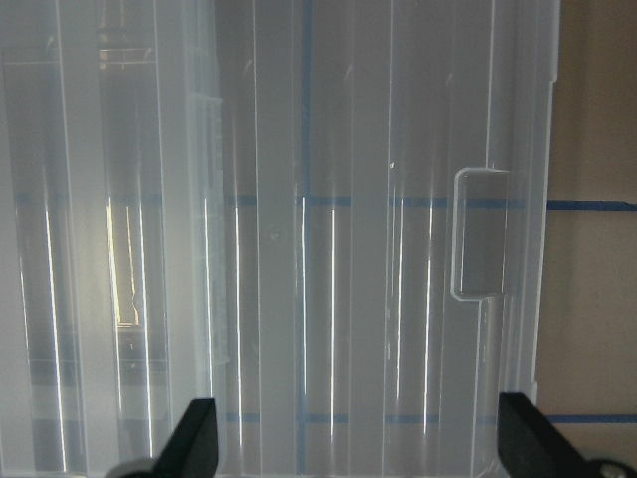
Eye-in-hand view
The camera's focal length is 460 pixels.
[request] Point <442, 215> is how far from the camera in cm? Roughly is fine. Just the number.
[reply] 48
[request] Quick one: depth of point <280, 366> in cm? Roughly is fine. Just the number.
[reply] 50
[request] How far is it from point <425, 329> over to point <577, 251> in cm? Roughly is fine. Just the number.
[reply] 18
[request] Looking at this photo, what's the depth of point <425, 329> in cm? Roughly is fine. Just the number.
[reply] 50
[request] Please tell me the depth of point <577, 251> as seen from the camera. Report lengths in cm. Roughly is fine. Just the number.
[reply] 49
